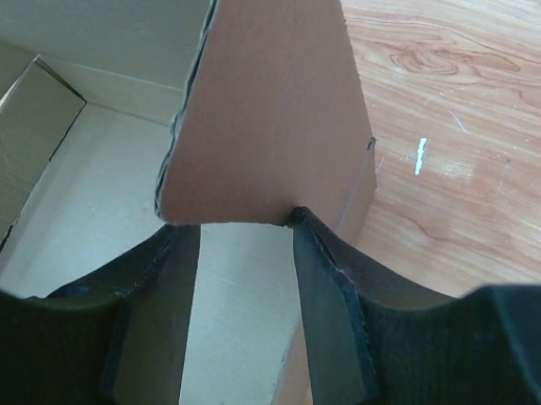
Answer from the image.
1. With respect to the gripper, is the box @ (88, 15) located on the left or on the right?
I'm going with left.
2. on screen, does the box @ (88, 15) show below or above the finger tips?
In the image, the box @ (88, 15) is above the finger tips.
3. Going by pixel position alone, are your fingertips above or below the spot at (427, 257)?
In the picture, the fingertips are above the spot at (427, 257).
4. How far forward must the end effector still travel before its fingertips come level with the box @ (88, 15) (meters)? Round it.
That'd be 0.07 m.
